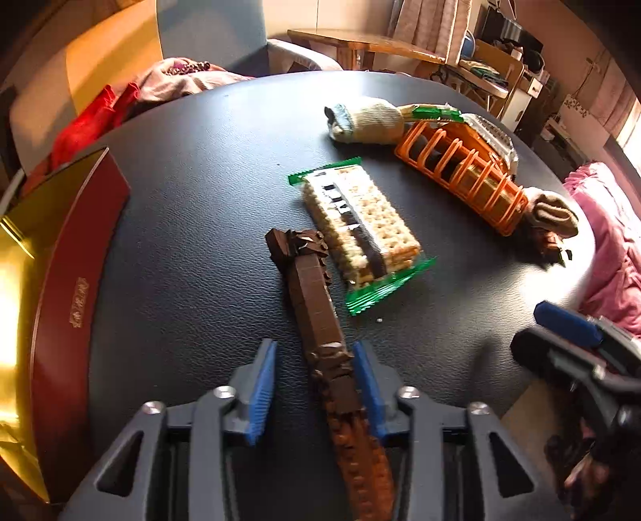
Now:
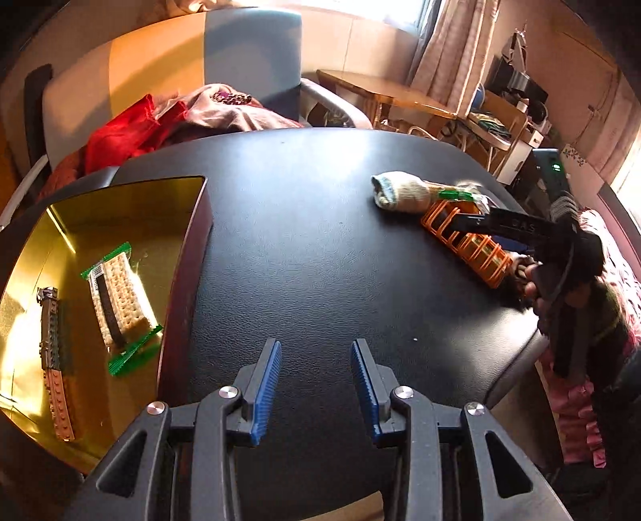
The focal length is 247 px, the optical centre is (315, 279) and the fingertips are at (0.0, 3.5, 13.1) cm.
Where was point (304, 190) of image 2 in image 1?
[246, 139]
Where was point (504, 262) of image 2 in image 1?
[517, 199]
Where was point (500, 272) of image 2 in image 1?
[513, 213]
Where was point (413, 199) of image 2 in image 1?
[378, 125]
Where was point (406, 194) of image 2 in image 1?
[368, 120]
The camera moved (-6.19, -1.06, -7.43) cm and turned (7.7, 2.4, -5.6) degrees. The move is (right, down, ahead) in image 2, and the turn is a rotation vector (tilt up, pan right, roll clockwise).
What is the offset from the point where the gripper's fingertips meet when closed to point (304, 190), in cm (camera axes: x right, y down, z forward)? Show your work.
Match in image 1: (246, 139)
Lens distortion: too large to triangulate
Depth ≈ 31.1 cm
Right of the camera ≈ -1.5 cm
Down from the camera ≈ -11.7 cm
From the fingertips = (right, down, depth) − fingertips = (-1.5, -11.7, 31.1) − (0.0, 3.5, 13.1) = (-1.5, -15.2, 18.0) cm
Between the fingers? no
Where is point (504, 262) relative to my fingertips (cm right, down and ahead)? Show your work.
Match in image 1: (517, 199)
Lens distortion: too large to triangulate
Depth ≈ 24.3 cm
Right of the camera ≈ 23.8 cm
Down from the camera ≈ -2.1 cm
From the fingertips = (right, down, depth) − fingertips = (23.8, -2.1, 24.3) − (0.0, 3.5, 13.1) = (23.8, -5.6, 11.2) cm
Between the fingers? no
